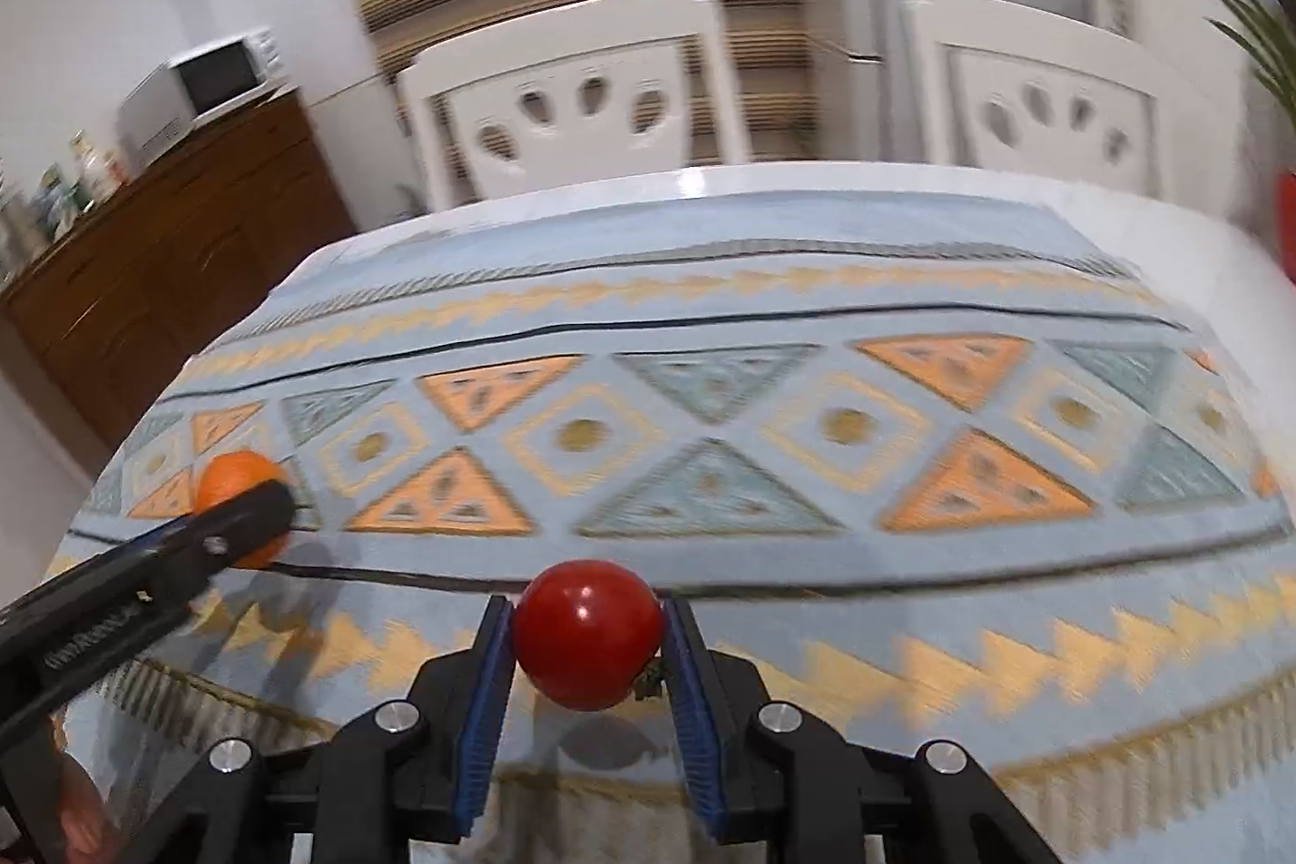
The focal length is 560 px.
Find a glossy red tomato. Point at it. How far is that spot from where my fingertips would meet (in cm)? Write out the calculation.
Where the fingertips would meet: pixel (589, 628), depth ≈ 12.9 cm
Glossy red tomato: pixel (586, 622), depth ≈ 10.8 cm
Forward = object depth - fingertip depth = 10.8 - 12.9 = -2.1 cm
Right of the fingertips ≈ -0.1 cm
Down from the fingertips ≈ -0.7 cm
Total distance = √(forward² + right² + down²) = √((-2.1)² + (-0.1)² + (-0.7)²) = 2.2 cm
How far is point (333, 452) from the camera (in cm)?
24.8
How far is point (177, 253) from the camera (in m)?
0.993
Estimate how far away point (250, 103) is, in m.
1.137
